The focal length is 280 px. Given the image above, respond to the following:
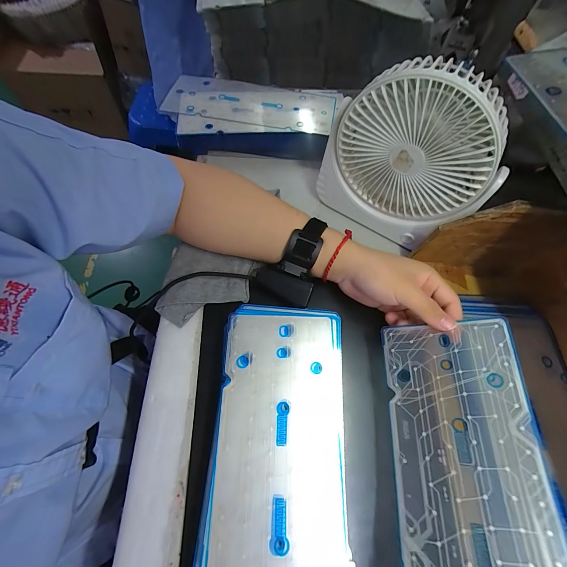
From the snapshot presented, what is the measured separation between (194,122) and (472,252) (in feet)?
1.474

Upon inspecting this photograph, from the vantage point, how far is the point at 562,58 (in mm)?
249

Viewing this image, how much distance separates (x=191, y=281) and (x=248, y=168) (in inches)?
8.73

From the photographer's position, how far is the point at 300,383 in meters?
0.272

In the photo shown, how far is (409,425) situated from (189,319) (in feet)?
0.842

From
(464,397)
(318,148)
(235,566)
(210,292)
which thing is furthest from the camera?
(318,148)

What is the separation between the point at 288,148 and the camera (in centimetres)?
46.2

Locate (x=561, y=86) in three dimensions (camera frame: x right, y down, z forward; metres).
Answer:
(0.231, -0.164, 0.233)

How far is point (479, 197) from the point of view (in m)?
0.302

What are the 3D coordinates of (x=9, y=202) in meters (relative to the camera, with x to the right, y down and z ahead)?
(-0.179, -0.053, 0.182)

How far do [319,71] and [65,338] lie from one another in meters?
0.648

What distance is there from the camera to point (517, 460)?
0.725 ft

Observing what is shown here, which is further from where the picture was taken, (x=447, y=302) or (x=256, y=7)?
(x=256, y=7)

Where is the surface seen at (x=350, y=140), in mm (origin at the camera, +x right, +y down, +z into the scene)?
(79, -169, 331)

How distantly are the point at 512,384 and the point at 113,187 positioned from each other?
1.261ft

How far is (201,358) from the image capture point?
0.317 m

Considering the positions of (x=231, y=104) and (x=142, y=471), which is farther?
(x=231, y=104)

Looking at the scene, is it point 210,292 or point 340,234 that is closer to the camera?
point 340,234

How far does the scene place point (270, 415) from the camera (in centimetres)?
25.8

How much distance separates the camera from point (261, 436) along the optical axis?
0.251 m

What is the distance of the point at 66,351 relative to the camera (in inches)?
9.68

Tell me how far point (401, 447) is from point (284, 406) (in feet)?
0.374

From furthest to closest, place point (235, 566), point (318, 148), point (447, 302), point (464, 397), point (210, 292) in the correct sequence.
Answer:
point (318, 148)
point (210, 292)
point (447, 302)
point (464, 397)
point (235, 566)
